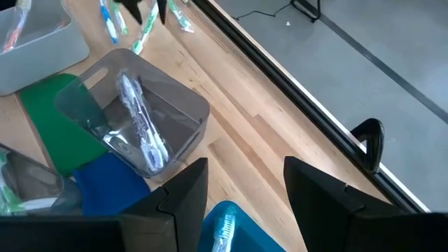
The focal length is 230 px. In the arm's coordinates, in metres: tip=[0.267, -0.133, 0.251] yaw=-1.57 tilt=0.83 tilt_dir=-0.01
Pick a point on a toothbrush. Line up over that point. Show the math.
Toothbrush: at (225, 231)
Spot straight below the gripper: (234, 212)
Gap right in the picture ≈ -0.012 m
Gap up in the picture ≈ -0.021 m
Picture right, in the arm's axes = (cos(yaw), sin(yaw)) = (cos(-1.57), sin(-1.57)) = (0.001, -1.000)
Picture up, in the arm's axes = (-sin(yaw), cos(yaw)) = (1.000, 0.001)
Move = gap right × picture right + gap up × picture up = -0.012 × (0.001, -1.000) + (-0.021) × (1.000, 0.001) = (-0.021, 0.012) m
New position = tip + move = (0.267, -0.133) + (-0.021, 0.012) = (0.246, -0.121) m
Distance to move = √((-0.021)² + 0.012²) = 0.024 m
Lined up to begin with (within 0.02 m)? 0.024 ≥ 0.02, so no
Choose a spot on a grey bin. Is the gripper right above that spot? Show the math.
Grey bin: at (87, 101)
Spot straight below the gripper: (234, 212)
Gap right in the picture ≈ -0.239 m
Gap up in the picture ≈ 0.171 m
Picture right, in the arm's axes = (cos(yaw), sin(yaw)) = (cos(-1.57), sin(-1.57)) = (0.001, -1.000)
Picture up, in the arm's axes = (-sin(yaw), cos(yaw)) = (1.000, 0.001)
Move = gap right × picture right + gap up × picture up = -0.239 × (0.001, -1.000) + 0.171 × (1.000, 0.001) = (0.171, 0.239) m
New position = tip + move = (0.267, -0.133) + (0.171, 0.239) = (0.438, 0.106) m
Distance to move = √(0.171² + 0.239²) = 0.294 m
Lined up (within 0.02 m)? 0.294 ≥ 0.02, so no
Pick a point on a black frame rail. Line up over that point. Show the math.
Black frame rail: at (389, 188)
Spot straight below the gripper: (234, 212)
Gap right in the picture ≈ 0.254 m
Gap up in the picture ≈ 0.043 m
Picture right, in the arm's axes = (cos(yaw), sin(yaw)) = (cos(-1.57), sin(-1.57)) = (0.001, -1.000)
Picture up, in the arm's axes = (-sin(yaw), cos(yaw)) = (1.000, 0.001)
Move = gap right × picture right + gap up × picture up = 0.254 × (0.001, -1.000) + 0.043 × (1.000, 0.001) = (0.043, -0.254) m
New position = tip + move = (0.267, -0.133) + (0.043, -0.254) = (0.310, -0.387) m
Distance to move = √(0.043² + (-0.254)²) = 0.258 m
Lined up to begin with (within 0.02 m)? 0.258 ≥ 0.02, so no
